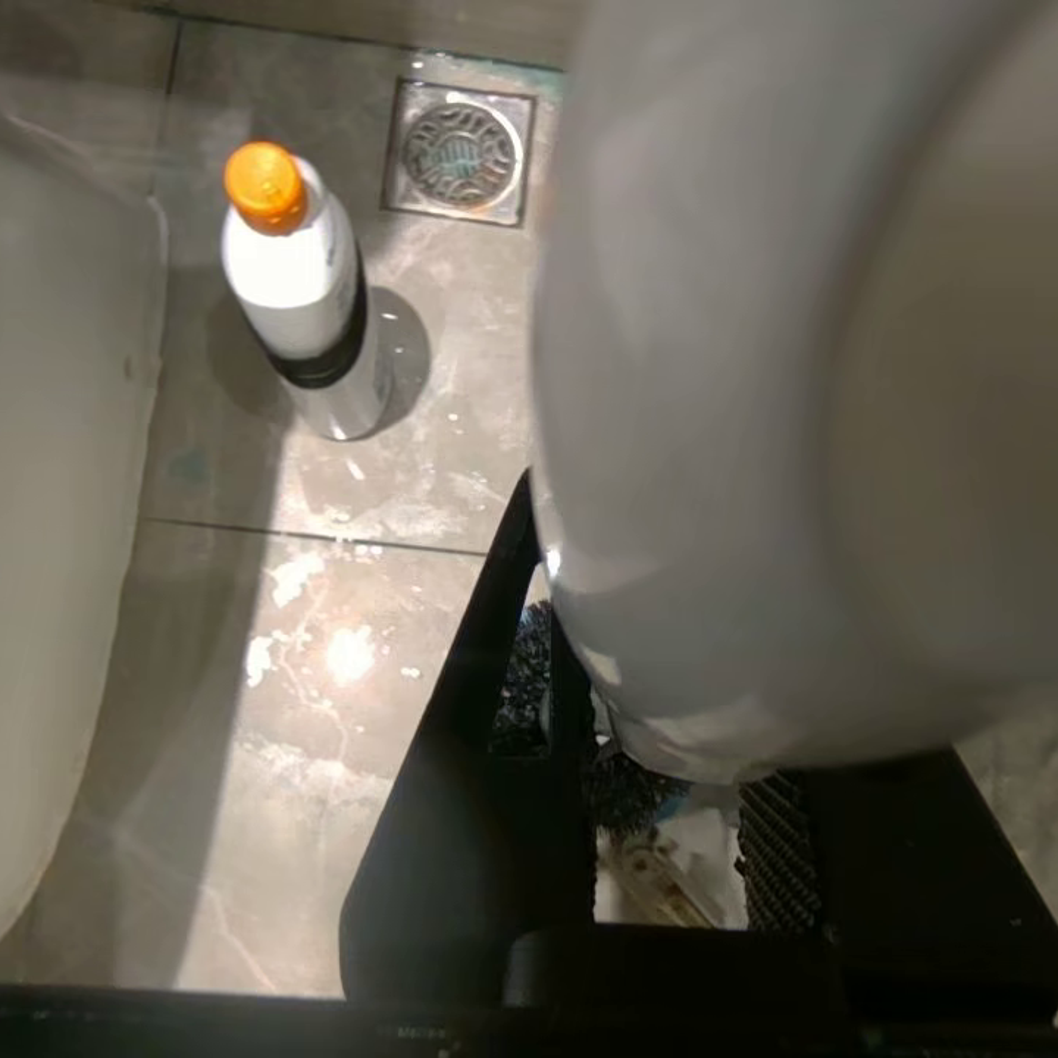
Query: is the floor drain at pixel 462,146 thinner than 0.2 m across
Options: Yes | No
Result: Yes
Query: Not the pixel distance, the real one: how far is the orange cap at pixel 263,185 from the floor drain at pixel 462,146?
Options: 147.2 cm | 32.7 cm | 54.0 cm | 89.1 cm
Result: 32.7 cm
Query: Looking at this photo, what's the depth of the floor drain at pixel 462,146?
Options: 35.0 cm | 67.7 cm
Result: 67.7 cm
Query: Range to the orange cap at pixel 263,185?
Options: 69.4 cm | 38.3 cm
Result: 38.3 cm
